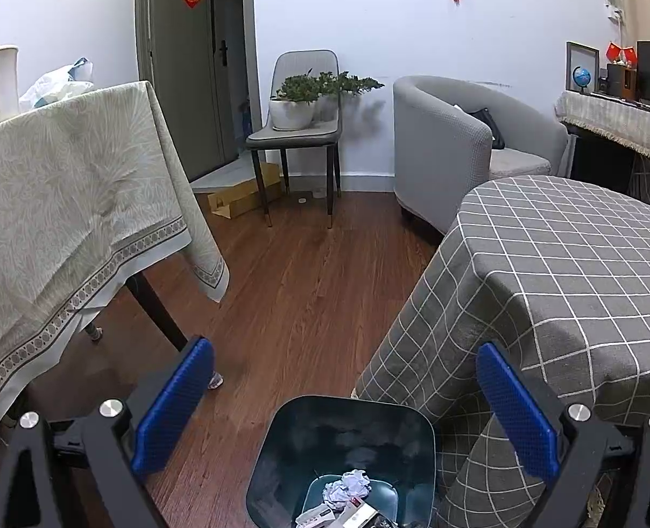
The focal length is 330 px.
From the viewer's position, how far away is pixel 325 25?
140.3 cm

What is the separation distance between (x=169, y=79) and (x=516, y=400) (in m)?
2.541

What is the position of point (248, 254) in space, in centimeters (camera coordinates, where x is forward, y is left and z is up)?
(135.0, 31.6, 3.9)

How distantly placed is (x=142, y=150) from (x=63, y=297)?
0.244m

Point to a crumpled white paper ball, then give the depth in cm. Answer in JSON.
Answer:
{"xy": [348, 485], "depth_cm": 52.6}

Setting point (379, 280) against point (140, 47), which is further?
point (140, 47)

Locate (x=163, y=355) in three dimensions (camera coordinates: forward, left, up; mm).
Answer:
(890, 488, -279)

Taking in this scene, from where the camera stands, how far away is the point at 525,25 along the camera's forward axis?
1.166 m

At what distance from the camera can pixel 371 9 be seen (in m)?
1.319

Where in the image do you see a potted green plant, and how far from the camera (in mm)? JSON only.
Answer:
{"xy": [300, 103], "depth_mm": 1331}

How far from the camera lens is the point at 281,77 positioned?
59.71 inches

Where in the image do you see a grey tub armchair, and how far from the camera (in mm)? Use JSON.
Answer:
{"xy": [453, 143], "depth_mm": 983}

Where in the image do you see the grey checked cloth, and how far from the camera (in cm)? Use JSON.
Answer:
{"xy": [588, 283], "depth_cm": 23.9}

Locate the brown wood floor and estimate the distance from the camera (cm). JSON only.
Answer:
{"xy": [287, 300], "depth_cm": 108.6}

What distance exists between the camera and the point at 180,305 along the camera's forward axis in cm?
109.2

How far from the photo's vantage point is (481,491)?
0.253 meters

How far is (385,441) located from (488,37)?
182.4 cm

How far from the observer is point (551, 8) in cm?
105.7

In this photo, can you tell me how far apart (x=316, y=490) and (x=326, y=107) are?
1.549m

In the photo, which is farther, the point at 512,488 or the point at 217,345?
the point at 217,345

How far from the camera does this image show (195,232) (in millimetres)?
558

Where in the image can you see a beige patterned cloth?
(23, 213)

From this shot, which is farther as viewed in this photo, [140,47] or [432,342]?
[140,47]
